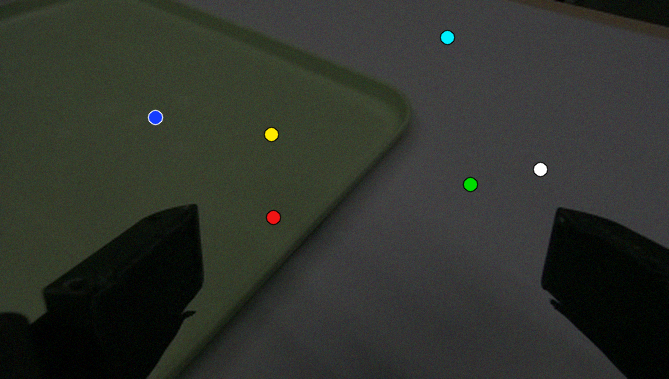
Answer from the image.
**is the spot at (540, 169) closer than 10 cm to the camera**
No.

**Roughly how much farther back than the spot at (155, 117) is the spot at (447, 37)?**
Approx. 8.3 cm.

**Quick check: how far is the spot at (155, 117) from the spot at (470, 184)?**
Approx. 20.6 cm.

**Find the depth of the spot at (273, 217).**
Approx. 18.3 cm.

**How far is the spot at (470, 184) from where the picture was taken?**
Approx. 20.5 cm.

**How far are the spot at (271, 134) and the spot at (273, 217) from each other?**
Approx. 6.4 cm.

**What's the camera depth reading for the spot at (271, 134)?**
Approx. 22.4 cm.

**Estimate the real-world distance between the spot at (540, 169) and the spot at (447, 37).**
Approx. 16.4 cm.

